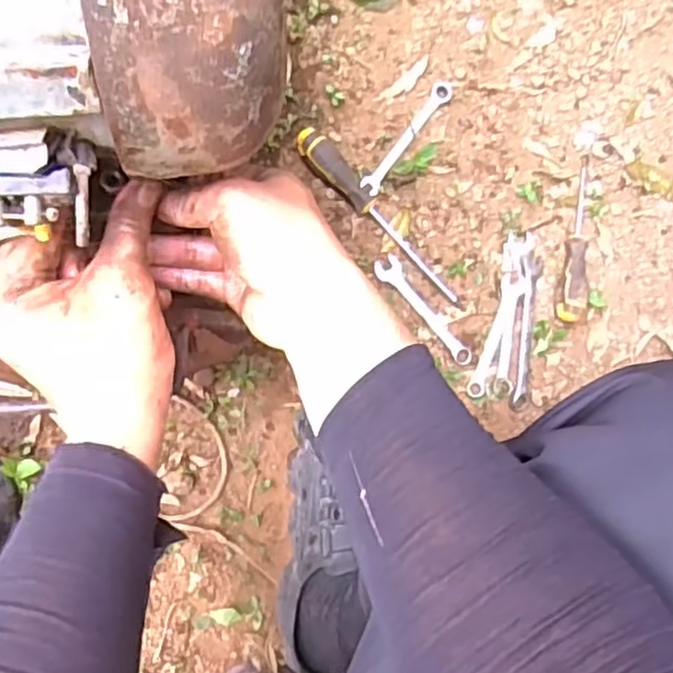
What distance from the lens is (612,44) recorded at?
30.66 inches

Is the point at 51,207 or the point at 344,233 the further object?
the point at 344,233

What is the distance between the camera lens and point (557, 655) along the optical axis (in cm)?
25.1

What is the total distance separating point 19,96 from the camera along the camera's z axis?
0.823 ft

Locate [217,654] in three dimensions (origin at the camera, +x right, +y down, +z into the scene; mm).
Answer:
(-122, 326, 702)

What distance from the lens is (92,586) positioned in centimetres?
28.6

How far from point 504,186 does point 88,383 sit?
0.564 m

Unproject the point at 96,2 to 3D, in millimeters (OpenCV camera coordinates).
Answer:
(-81, -112, 232)

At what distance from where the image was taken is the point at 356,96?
0.748 meters

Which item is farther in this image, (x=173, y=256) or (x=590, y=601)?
(x=173, y=256)

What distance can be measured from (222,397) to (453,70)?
434 millimetres

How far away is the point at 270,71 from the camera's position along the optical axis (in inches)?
10.75

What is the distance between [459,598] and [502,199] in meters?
0.574

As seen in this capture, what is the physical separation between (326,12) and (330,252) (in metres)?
0.502

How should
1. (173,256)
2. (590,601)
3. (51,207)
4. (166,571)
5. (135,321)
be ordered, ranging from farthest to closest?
(166,571)
(173,256)
(135,321)
(51,207)
(590,601)

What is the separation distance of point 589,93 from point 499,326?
28.1 centimetres

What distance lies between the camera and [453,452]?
0.296 m

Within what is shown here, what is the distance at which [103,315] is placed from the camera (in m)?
0.330

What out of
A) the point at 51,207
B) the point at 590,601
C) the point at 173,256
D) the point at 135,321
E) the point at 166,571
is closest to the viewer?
the point at 590,601

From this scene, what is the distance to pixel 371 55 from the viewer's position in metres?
0.750

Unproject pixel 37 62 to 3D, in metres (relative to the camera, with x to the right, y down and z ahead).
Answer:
(-0.106, -0.097, 0.244)

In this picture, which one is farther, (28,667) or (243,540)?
(243,540)

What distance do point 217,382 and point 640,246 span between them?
19.40 inches
